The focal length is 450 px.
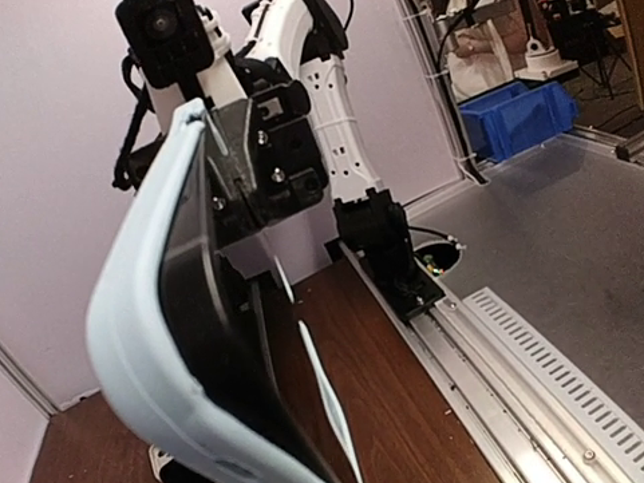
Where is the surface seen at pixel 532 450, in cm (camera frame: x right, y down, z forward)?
(18.6, 18.2, 33.8)

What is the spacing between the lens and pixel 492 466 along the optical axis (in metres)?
0.34

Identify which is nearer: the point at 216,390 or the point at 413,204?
the point at 216,390

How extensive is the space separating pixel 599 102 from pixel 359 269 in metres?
3.11

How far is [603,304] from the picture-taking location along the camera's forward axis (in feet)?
1.43

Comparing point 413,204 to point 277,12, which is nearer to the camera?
point 277,12

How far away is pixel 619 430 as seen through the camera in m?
0.31

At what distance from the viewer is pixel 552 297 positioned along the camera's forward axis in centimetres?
48.5

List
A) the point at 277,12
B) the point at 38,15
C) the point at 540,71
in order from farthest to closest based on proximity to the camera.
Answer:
1. the point at 540,71
2. the point at 38,15
3. the point at 277,12

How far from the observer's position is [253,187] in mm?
170

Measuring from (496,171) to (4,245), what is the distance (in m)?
0.95

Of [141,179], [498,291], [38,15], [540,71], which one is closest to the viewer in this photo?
[141,179]

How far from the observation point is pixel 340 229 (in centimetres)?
59.0

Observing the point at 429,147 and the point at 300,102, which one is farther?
the point at 429,147

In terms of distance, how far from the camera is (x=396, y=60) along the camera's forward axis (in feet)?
2.48

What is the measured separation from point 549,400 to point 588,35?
13.624ft

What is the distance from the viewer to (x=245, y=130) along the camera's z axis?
195mm

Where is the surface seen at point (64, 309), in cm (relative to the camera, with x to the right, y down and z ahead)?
(-50.6, 12.3, 78.1)

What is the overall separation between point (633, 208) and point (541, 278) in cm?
20.1

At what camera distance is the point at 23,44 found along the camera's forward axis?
0.61 m

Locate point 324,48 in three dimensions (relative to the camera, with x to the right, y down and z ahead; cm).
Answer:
(0.2, -24.6, 54.2)

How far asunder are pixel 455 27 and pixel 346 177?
40.4 centimetres

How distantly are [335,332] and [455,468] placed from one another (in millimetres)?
292
